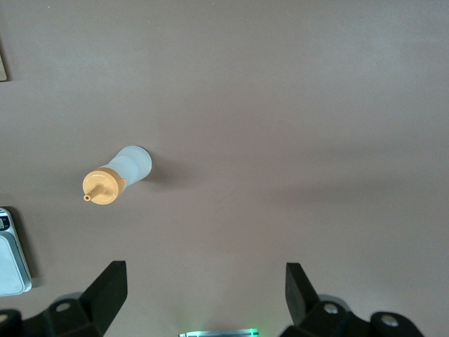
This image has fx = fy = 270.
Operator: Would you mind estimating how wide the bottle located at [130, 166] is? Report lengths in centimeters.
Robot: 4.6
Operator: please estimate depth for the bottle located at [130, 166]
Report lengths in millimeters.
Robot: 450
